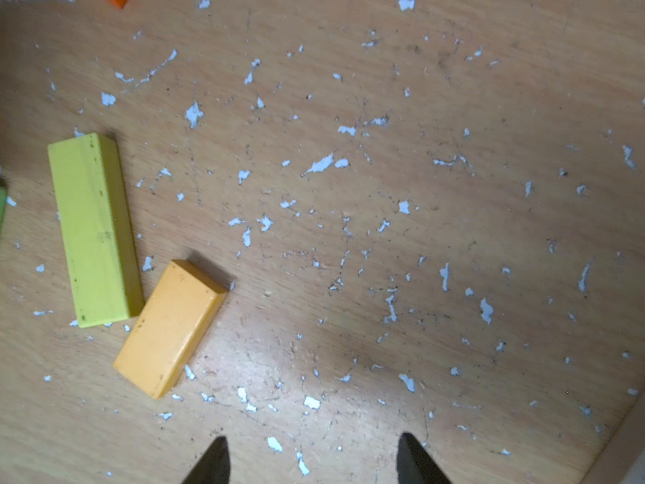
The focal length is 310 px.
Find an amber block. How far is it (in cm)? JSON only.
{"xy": [170, 327], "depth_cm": 15.2}
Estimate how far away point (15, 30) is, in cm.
17.3
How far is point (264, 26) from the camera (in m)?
0.158
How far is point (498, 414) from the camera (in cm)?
15.0
